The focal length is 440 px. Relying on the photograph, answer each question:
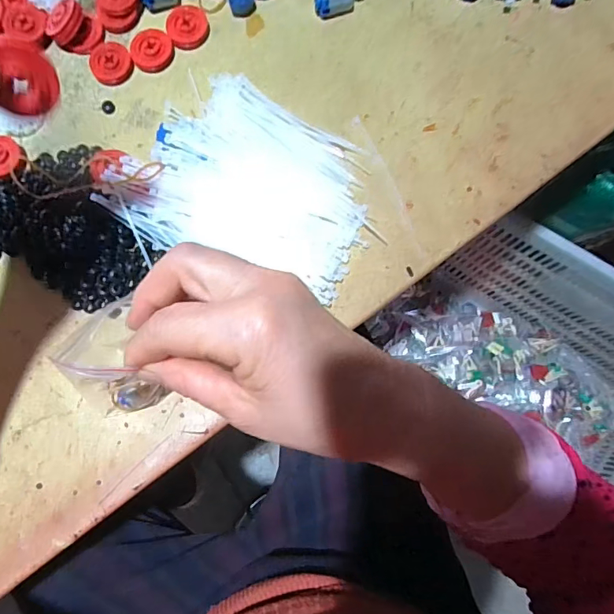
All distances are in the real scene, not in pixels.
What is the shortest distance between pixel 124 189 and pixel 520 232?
70.7 cm

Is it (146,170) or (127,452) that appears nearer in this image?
(127,452)

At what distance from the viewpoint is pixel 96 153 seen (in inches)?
12.97

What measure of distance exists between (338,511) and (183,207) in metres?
0.33

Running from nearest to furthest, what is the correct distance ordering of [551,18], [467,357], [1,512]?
[1,512]
[551,18]
[467,357]

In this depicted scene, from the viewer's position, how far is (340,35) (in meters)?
0.38

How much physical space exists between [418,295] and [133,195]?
814 mm

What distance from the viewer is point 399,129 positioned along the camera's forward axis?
0.36 m

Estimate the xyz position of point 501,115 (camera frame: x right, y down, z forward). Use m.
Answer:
(0.135, -0.134, 0.369)

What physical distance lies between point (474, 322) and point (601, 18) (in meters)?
0.69

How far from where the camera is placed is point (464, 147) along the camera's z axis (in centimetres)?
36.0

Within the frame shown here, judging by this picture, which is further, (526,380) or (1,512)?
(526,380)

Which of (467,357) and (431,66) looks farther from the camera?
(467,357)

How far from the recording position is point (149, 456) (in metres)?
0.28

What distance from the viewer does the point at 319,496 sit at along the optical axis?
44.6 cm

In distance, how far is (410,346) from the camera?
1.00 metres

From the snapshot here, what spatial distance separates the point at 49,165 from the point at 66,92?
0.07 metres

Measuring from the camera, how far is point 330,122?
36.1cm

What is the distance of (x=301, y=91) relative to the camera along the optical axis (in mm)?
366

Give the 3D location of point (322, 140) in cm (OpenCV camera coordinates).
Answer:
(0.7, -12.0, 35.3)

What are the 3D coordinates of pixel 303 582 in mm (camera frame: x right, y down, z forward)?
(-3, 244, 363)

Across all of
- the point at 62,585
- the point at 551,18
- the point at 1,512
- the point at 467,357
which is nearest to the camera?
the point at 1,512

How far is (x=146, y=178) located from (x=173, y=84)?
9.2cm
